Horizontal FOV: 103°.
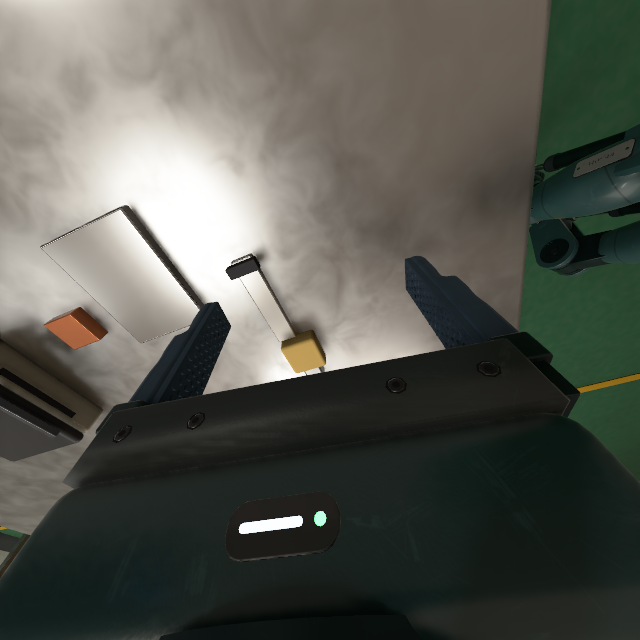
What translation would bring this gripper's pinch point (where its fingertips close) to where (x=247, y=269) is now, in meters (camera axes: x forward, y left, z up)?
(0.158, 0.084, 0.047)

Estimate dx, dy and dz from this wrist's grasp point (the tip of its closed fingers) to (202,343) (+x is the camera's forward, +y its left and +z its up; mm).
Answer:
(-26, 54, -27)

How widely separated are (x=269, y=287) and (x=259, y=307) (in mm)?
35

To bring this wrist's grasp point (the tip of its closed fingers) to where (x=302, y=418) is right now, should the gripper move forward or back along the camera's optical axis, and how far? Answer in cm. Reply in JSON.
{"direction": "back", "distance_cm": 9.5}

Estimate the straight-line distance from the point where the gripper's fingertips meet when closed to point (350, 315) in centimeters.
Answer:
23.5

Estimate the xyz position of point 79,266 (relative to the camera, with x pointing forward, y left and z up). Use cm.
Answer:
(30.6, 29.2, 6.5)

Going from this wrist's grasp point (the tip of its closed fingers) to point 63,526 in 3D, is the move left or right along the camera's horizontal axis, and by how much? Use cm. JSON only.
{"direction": "left", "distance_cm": 4.5}

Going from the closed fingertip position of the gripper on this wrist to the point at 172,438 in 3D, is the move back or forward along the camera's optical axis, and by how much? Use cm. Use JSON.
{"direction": "back", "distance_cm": 9.1}

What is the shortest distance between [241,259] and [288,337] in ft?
0.444

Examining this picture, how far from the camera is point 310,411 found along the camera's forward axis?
0.192 ft

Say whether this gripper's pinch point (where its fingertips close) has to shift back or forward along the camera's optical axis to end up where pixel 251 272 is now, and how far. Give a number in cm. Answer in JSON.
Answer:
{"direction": "forward", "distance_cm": 16.0}

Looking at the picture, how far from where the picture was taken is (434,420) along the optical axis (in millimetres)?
50

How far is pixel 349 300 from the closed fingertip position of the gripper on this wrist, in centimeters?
22.0

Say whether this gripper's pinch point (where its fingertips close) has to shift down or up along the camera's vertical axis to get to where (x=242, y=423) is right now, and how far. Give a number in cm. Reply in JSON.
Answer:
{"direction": "down", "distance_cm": 4.0}

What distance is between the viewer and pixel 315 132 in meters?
0.253

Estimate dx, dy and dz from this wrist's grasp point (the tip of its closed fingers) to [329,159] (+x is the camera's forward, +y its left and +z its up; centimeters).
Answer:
(11.5, -1.5, 15.4)

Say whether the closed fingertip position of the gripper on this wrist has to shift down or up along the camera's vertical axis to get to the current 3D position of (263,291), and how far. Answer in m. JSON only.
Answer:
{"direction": "up", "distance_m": 0.023}

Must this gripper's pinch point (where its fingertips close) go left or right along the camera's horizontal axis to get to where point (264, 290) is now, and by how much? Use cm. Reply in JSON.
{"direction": "left", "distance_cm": 7.0}

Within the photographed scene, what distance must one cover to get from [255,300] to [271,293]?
0.025m

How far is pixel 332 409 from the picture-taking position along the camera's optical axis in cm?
5.7
